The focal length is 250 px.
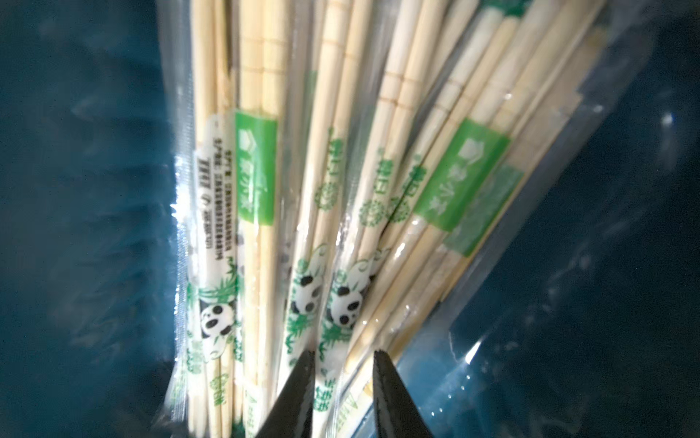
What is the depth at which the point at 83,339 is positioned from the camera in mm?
92

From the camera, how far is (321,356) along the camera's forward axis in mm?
91

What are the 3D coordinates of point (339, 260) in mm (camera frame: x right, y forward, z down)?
(-1, 79, 12)

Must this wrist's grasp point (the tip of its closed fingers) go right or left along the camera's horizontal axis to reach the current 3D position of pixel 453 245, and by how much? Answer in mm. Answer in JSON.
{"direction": "right", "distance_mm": 33}

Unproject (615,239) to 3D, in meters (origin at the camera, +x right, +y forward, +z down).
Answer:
(0.078, 0.070, 0.005)

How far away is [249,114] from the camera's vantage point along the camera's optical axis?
0.198 ft

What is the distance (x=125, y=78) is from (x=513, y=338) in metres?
0.142

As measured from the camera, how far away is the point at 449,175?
68mm

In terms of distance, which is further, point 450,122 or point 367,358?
point 367,358

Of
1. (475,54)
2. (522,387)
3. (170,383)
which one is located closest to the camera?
(475,54)

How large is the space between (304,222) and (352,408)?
0.081m

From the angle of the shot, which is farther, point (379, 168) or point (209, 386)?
point (209, 386)

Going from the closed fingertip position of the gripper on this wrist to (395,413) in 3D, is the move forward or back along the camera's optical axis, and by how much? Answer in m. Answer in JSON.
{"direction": "back", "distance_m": 0.031}

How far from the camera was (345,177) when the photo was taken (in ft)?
0.232

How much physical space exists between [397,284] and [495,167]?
0.044 m

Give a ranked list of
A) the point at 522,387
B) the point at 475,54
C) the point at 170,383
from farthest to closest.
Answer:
the point at 170,383 > the point at 522,387 > the point at 475,54

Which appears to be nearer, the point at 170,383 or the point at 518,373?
the point at 518,373

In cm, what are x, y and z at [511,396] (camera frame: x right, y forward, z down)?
(5.8, 8.4, 5.7)

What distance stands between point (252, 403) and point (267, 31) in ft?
0.411

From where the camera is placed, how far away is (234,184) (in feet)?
0.234

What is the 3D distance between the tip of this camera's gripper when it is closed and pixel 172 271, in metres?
0.081

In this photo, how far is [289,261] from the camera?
0.260ft

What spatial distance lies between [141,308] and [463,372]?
14.0 cm

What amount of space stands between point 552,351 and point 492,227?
0.045 metres

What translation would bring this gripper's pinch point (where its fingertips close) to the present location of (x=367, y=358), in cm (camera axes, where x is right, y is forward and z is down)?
(0.9, 0.0, 0.0)

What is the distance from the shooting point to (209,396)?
0.345 ft

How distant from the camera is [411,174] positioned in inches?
2.87
